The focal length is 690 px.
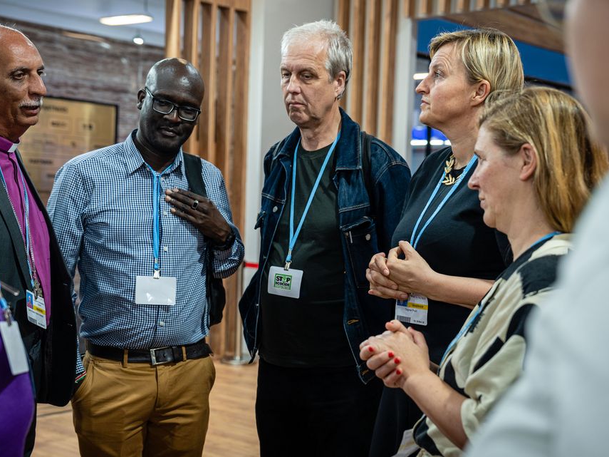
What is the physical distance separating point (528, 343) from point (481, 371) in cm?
11

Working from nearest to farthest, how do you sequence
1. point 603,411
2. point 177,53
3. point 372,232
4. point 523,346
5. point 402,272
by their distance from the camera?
point 603,411 → point 523,346 → point 402,272 → point 372,232 → point 177,53

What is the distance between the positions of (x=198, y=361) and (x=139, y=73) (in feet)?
32.1

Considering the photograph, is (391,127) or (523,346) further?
(391,127)

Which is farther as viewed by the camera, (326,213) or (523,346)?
(326,213)

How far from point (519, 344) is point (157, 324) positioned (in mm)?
1612

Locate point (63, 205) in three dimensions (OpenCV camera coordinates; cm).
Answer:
(-90, -9, 255)

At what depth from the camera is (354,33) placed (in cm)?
630

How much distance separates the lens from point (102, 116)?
11032mm

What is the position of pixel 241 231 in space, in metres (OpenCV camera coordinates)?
(-0.57, 0.03, 6.27)

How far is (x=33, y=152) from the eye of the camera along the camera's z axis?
998 cm

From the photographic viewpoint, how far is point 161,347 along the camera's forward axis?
2.61 meters

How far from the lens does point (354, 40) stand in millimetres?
6294

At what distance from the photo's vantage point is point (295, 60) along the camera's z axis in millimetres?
2782

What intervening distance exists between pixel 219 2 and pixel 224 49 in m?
0.40

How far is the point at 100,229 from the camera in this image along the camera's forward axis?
8.39 ft

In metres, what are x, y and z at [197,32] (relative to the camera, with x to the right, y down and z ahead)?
(-0.90, -1.65, 5.81)

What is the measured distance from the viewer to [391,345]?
1.62 m

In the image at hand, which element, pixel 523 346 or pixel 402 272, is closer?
pixel 523 346

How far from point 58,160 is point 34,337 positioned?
8.90m

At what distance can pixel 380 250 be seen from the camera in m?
2.71

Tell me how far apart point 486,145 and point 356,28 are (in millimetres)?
4976

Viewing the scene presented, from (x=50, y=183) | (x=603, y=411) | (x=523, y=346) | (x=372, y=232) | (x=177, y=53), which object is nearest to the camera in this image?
(x=603, y=411)
